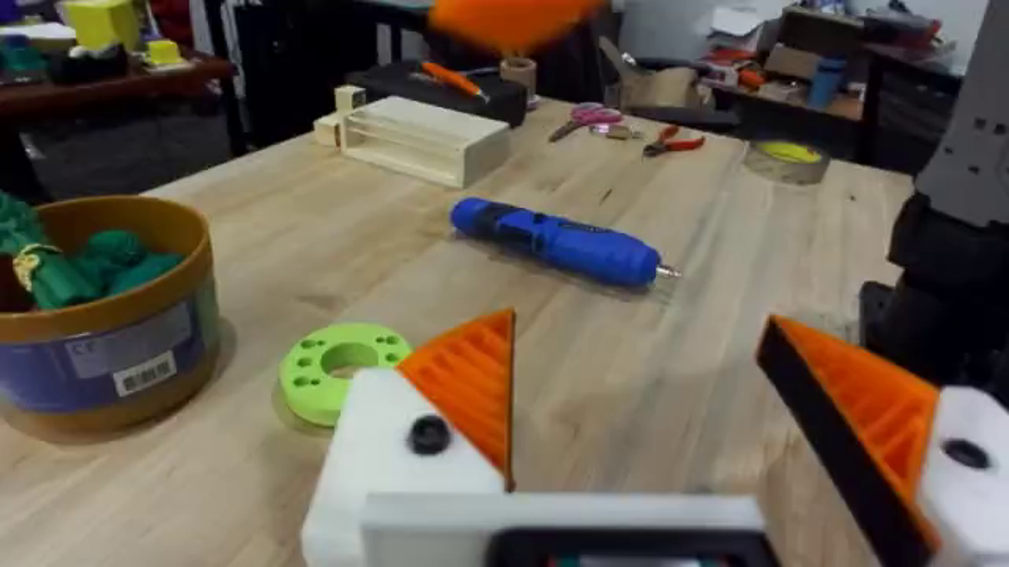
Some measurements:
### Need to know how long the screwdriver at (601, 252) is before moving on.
About 0.225 m, I think.

